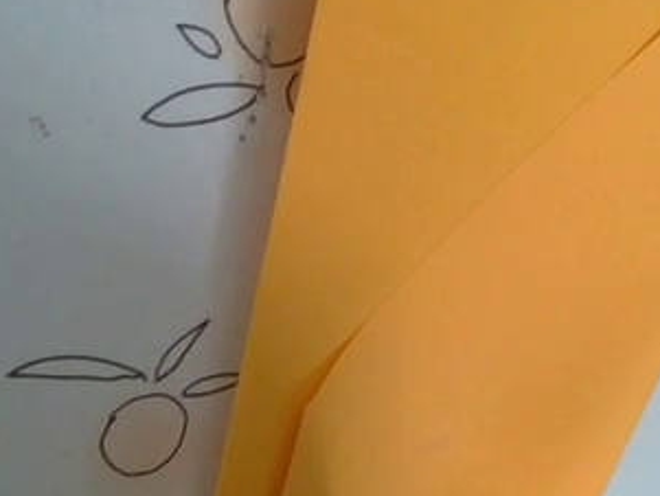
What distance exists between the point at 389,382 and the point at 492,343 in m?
0.014

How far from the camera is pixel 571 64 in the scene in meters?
0.097

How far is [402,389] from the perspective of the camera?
0.092 metres

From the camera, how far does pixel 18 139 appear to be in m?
0.070

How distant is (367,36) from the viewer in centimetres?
8.3

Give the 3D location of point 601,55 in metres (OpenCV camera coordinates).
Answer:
(0.031, -0.022, 0.099)

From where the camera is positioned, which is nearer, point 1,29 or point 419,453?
point 1,29

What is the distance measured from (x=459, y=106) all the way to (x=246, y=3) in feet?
0.082

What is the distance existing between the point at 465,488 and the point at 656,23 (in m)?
0.059

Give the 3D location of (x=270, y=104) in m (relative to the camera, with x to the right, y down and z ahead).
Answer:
(-0.006, -0.013, 0.081)

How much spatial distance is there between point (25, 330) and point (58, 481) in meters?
0.015

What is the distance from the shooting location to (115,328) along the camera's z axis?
7.7cm

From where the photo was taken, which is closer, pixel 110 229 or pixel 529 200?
pixel 110 229

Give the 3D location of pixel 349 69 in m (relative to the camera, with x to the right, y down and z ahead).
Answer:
(0.002, -0.017, 0.082)

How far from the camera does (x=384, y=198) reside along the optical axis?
0.286ft

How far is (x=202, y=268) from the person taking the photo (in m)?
0.080

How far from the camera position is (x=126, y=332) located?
77 millimetres

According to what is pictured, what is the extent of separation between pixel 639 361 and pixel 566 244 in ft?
0.074

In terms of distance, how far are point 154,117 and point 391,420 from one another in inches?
1.60

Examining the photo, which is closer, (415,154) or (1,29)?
(1,29)

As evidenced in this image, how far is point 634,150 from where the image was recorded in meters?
0.105
